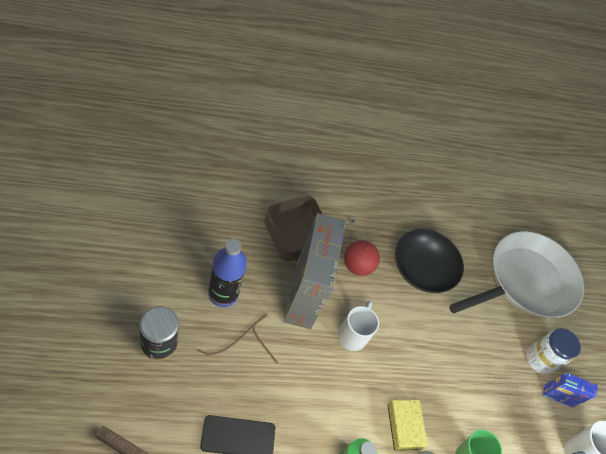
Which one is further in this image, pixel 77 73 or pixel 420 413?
pixel 77 73

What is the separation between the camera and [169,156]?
1.502 meters

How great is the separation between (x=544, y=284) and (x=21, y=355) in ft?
4.001

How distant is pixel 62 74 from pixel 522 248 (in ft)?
4.209

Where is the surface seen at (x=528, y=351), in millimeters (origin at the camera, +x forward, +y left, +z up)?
(1395, -524, -289)

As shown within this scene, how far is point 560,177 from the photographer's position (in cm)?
174.2

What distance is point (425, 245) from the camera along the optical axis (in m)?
1.499

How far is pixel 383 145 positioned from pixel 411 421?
763 millimetres

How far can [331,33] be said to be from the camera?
6.144ft

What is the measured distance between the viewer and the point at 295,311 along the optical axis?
1.272 metres

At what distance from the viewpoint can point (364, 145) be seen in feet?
5.425

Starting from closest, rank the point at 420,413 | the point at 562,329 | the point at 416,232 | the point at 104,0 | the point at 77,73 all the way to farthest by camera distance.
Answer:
1. the point at 420,413
2. the point at 562,329
3. the point at 416,232
4. the point at 77,73
5. the point at 104,0

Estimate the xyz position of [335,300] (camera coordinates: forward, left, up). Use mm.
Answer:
(1383, -75, -169)

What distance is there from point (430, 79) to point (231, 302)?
98.8 centimetres

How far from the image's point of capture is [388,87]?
5.891ft

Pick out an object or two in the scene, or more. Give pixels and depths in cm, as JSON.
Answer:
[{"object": "pan", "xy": [532, 277], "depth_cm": 152.6}]

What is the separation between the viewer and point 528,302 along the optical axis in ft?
4.868
